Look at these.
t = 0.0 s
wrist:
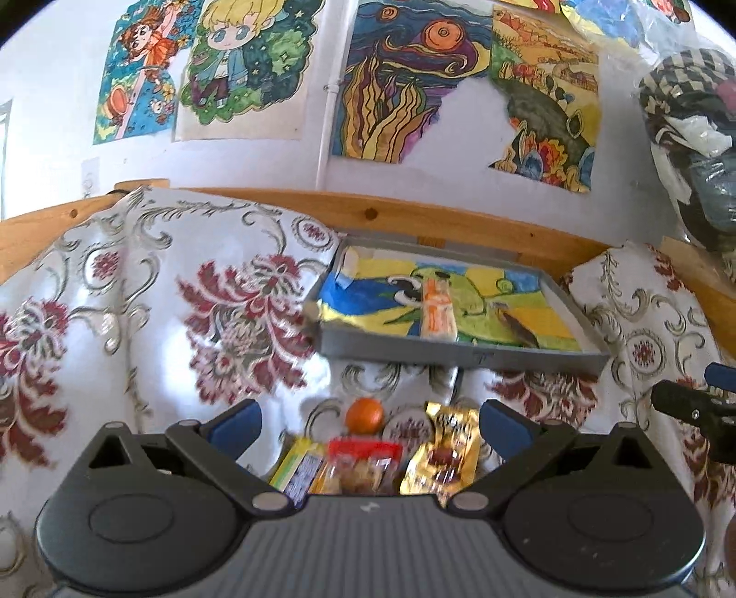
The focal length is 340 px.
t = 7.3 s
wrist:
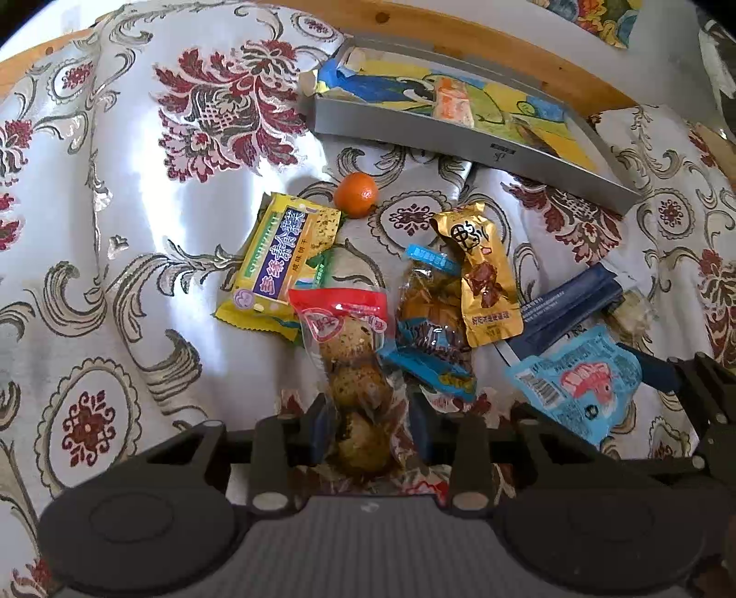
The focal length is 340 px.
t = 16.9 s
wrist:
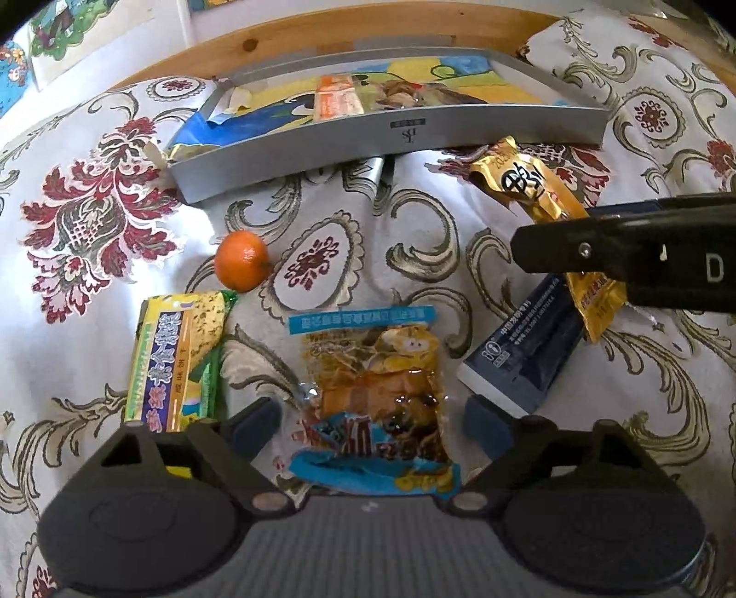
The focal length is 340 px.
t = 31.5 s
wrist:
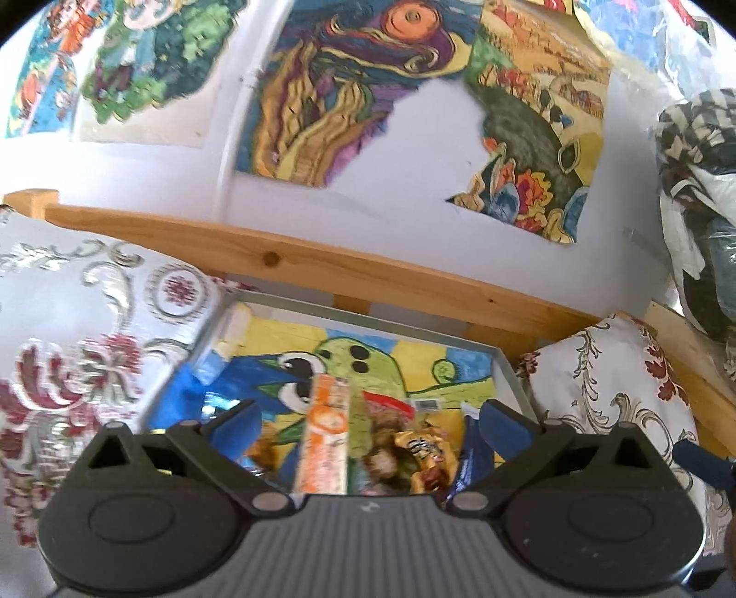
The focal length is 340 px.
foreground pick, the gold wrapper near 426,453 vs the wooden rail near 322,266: The gold wrapper.
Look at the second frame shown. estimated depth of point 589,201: 289 millimetres.
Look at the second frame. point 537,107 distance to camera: 400 millimetres.
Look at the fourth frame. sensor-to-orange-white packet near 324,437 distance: 255 millimetres.
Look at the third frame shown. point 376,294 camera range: 159 millimetres.
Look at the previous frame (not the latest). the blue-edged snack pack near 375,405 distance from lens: 135 millimetres.
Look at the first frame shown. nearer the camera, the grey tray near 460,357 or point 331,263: The grey tray near 460,357.
